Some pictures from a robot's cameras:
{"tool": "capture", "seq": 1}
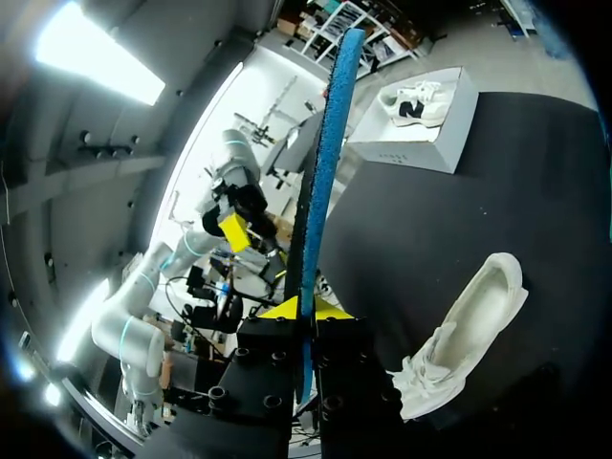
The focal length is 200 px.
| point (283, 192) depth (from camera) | 3745 millimetres |
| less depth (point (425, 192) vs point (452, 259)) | Point (452, 259) |
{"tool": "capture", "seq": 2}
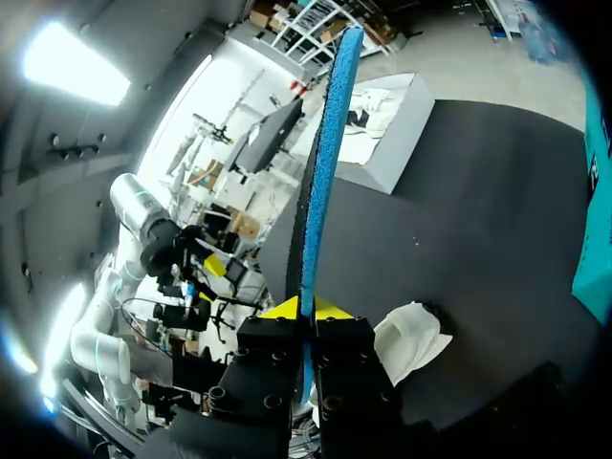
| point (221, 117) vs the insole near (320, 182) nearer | The insole near (320, 182) |
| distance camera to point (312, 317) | 95 millimetres |
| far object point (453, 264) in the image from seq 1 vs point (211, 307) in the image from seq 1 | Point (211, 307) in the image from seq 1 |
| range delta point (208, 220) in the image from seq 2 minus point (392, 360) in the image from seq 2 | 3788 millimetres |
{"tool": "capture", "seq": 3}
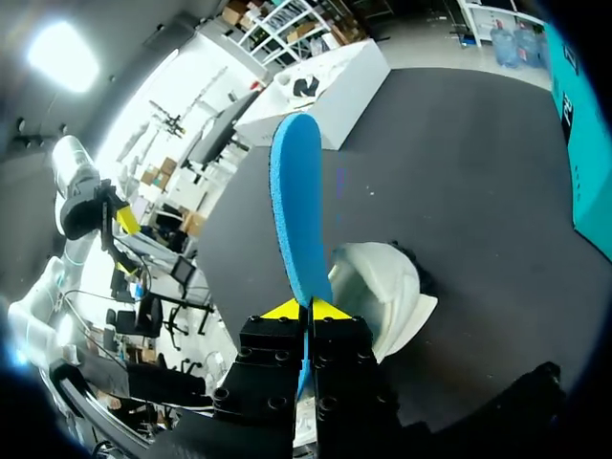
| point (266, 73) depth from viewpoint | 3824 millimetres |
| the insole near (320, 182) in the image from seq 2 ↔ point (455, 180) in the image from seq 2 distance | 339 millimetres |
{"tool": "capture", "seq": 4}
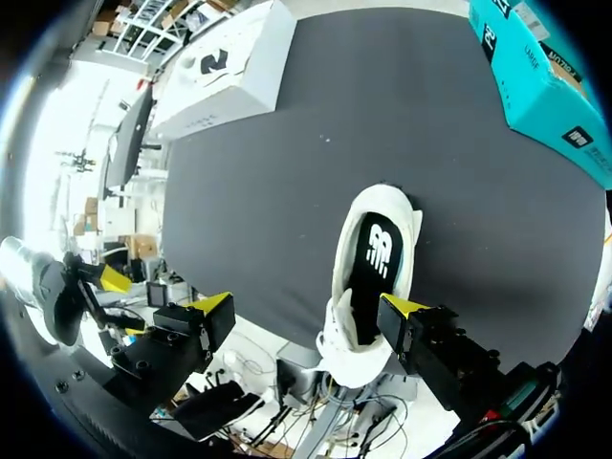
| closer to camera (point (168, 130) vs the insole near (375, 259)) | The insole near (375, 259) |
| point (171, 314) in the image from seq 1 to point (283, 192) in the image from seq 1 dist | 4627 millimetres |
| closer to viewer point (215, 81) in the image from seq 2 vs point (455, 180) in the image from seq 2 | Point (455, 180) in the image from seq 2 |
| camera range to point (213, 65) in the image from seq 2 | 3093 millimetres |
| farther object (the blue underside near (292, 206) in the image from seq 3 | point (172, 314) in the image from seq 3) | Point (172, 314) in the image from seq 3 |
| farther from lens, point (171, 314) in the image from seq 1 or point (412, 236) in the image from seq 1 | Point (171, 314) in the image from seq 1 |
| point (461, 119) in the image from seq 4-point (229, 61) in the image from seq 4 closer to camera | Point (461, 119) in the image from seq 4 |
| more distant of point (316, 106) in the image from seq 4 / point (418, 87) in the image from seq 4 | Point (316, 106) in the image from seq 4 |
